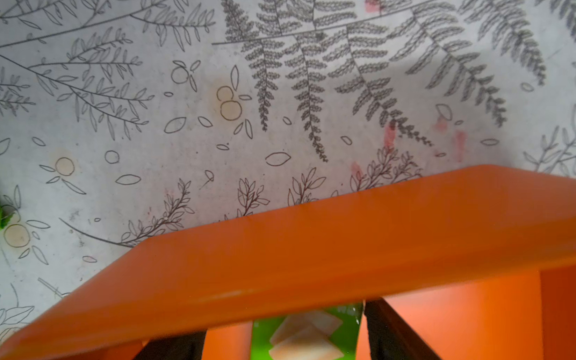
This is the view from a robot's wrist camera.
**Question:** Please report the distance between the lens and pixel 373,71.
**Answer:** 0.094m from the camera.

**Question:** Along the viewing direction, how far away is pixel 343,9?
**Answer:** That's 0.090m.

**Question:** I need to know if pixel 236,150 is closer than 0.074m to the camera.
**Answer:** No.

**Question:** I'm trying to figure out if pixel 136,232 or pixel 170,344 is closer to the camera. Which?
**Answer:** The nearer one is pixel 170,344.

**Question:** camera to pixel 105,4 distance pls
**Answer:** Approximately 0.090m.

